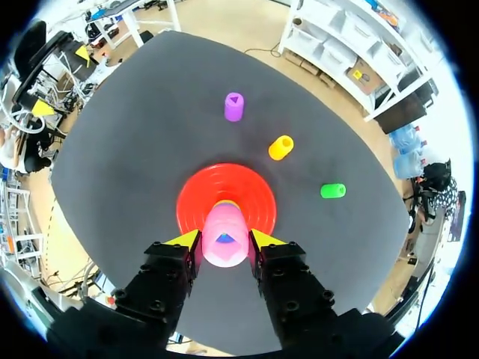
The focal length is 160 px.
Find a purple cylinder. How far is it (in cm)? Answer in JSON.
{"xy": [235, 101], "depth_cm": 25.6}
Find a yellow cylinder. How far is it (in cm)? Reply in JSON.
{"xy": [281, 146], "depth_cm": 23.3}
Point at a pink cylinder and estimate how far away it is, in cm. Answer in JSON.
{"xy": [225, 239], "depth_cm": 9.7}
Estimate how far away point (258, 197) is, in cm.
25.3
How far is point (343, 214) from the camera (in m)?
0.272
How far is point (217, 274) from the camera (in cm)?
25.6
